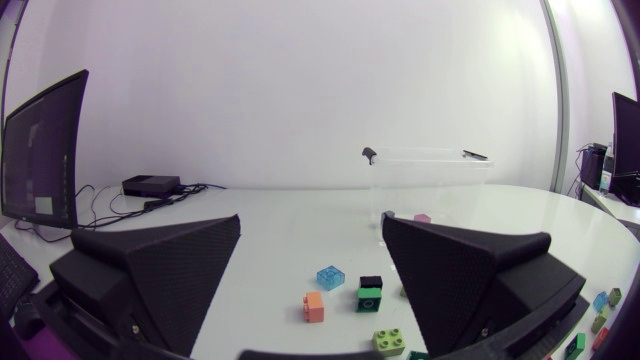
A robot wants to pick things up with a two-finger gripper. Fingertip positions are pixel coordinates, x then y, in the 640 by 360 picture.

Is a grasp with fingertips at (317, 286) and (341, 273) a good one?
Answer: Yes

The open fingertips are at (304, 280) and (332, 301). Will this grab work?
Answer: No

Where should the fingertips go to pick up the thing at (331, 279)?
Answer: [[327, 264], [331, 299]]

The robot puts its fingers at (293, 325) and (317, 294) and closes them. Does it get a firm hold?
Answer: Yes

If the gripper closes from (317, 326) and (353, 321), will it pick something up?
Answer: No

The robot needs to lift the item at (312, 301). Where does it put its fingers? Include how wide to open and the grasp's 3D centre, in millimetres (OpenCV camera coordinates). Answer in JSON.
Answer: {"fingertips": [[295, 313], [329, 309]], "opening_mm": 45, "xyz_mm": [3, 197, 255]}

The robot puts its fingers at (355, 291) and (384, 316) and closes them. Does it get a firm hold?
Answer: Yes

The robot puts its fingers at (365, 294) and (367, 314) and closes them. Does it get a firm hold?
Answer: Yes

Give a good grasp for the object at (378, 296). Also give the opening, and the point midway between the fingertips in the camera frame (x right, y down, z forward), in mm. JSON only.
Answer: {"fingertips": [[348, 298], [387, 311]], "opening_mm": 60, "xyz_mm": [78, 195, 261]}

